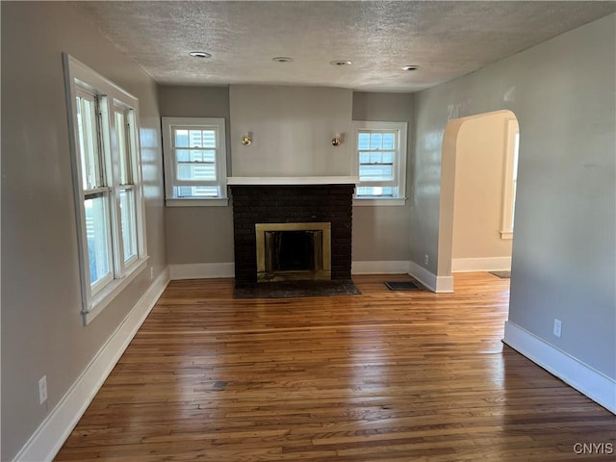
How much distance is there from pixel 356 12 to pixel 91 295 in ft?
7.70

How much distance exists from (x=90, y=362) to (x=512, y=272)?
318 centimetres

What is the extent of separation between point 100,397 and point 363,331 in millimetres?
2123

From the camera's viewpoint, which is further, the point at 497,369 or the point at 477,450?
the point at 497,369

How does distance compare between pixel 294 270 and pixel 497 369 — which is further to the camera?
pixel 294 270

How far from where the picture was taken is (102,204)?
10.0 ft

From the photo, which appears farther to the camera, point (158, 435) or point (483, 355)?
point (483, 355)

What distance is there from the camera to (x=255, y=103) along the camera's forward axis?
509 centimetres

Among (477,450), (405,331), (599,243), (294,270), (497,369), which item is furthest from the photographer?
(294,270)

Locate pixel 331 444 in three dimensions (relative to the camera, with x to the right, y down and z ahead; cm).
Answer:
(12, 112, 224)

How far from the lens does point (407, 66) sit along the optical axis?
153 inches

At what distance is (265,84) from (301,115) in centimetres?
57

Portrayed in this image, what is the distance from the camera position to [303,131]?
5.23 meters

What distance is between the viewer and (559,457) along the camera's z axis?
2145 mm

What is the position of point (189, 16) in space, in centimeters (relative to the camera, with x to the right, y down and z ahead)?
(-71, -128, 254)

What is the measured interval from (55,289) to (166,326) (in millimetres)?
1817

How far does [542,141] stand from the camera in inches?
122

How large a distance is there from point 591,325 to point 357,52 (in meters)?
2.54

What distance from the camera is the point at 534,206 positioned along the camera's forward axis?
10.5ft

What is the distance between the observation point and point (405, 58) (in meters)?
3.55

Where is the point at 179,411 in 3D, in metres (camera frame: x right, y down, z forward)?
(-0.77, 1.08, 2.54)

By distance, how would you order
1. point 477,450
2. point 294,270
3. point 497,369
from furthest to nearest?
point 294,270 → point 497,369 → point 477,450

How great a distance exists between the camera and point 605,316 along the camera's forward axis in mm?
2572
